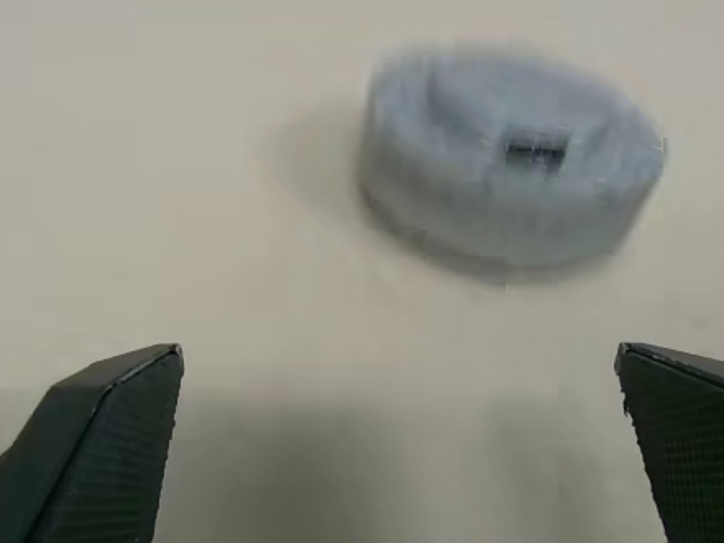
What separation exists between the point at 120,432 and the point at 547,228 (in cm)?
13.2

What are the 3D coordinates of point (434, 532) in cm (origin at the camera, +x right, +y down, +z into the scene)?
(1.4, 5.2, 12.5)

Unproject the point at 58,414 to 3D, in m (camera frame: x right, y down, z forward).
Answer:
(-0.033, 0.015, 0.068)

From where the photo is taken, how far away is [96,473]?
0.065 meters

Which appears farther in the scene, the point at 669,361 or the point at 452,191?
the point at 452,191

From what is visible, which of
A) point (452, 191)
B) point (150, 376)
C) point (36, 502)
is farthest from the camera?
point (452, 191)

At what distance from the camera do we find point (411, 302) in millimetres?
175

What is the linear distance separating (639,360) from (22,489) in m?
0.082

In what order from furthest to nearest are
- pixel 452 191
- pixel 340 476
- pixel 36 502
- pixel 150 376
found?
1. pixel 452 191
2. pixel 340 476
3. pixel 150 376
4. pixel 36 502

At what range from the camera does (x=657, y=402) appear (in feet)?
0.293

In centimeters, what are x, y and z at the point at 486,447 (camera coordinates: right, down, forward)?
(2.7, 3.8, 14.0)

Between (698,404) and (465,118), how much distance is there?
118 mm

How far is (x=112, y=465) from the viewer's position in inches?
2.73

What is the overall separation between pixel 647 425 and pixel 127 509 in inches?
2.82

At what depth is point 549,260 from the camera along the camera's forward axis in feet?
0.611

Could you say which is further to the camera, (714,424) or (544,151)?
(544,151)

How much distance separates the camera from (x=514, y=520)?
12.7 centimetres

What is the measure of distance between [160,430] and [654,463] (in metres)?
0.070

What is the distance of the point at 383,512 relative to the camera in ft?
0.417

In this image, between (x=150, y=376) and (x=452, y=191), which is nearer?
(x=150, y=376)

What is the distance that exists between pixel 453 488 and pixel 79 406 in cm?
8.6

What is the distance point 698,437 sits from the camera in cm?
7.9

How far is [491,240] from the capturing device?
179 millimetres
